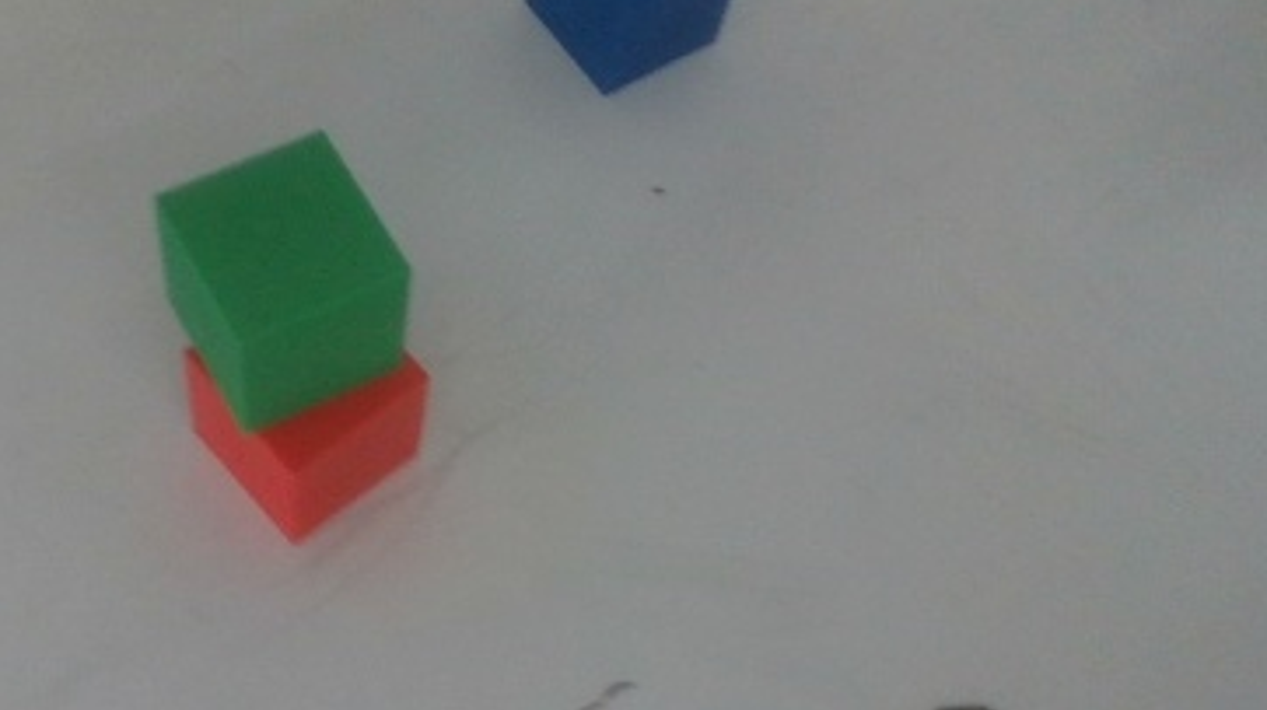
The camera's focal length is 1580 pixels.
From this view, does the green cube at 288,271 appear narrower than 0.1 m?
A. Yes B. No
A. Yes
Vertically in the frame, which direction is the red cube at 327,452 from the green cube at 288,271: down or up?
A. up B. down
B. down
left or right: which way must the red cube at 327,452 shift to be centred horizontally in the frame?
A. right B. left
A. right
